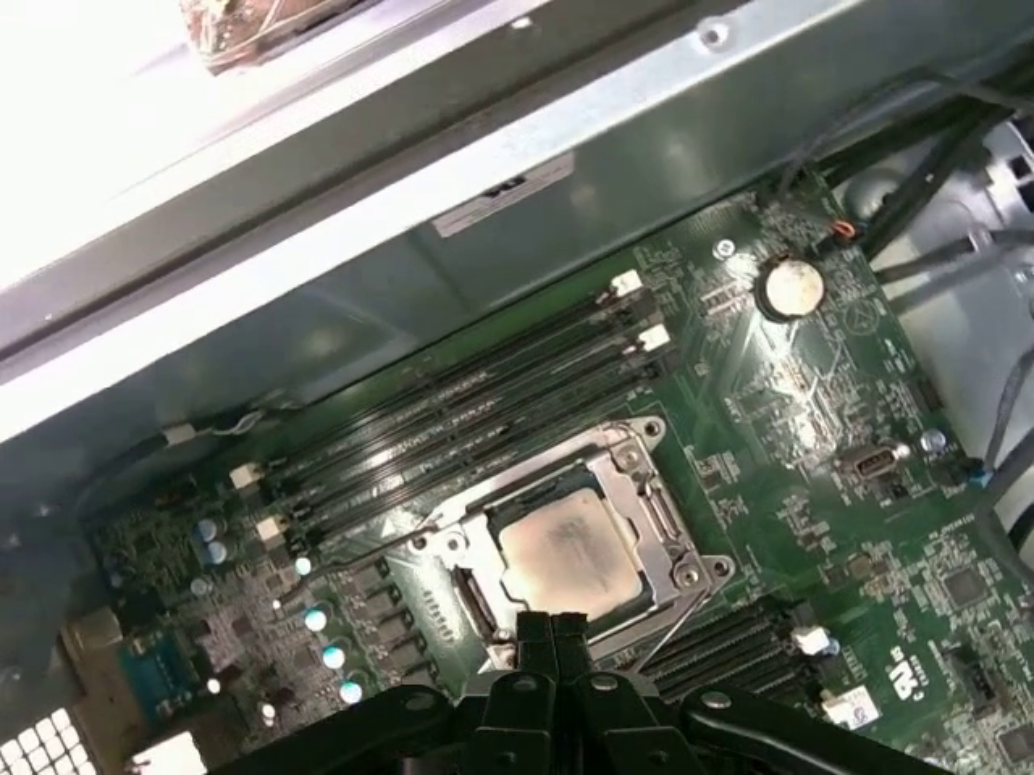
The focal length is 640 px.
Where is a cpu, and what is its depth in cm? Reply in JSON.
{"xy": [567, 551], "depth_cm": 22.4}
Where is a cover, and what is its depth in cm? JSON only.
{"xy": [655, 502], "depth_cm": 22.5}
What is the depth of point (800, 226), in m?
0.23
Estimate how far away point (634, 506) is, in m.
0.22
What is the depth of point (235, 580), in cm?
23.8
